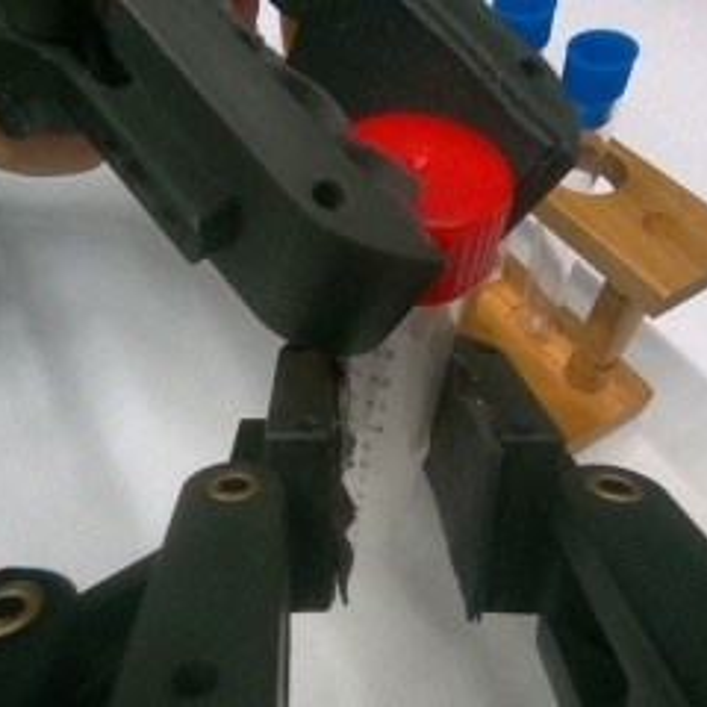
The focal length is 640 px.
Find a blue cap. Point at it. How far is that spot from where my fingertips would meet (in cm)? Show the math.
Where the fingertips would meet: pixel (373, 390), depth ≈ 11.2 cm
Blue cap: pixel (602, 51), depth ≈ 15.3 cm
Ahead = object depth − fingertip depth = 15.3 − 11.2 = 4.1 cm
Right of the fingertips ≈ 5.8 cm
Down from the fingertips ≈ -7.9 cm
Distance = √(ahead² + right² + down²) = √(4.1² + 5.8² + (-7.9)²) = 10.6 cm
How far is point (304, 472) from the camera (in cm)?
7.5
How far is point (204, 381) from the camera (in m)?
0.246
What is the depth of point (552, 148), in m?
0.070
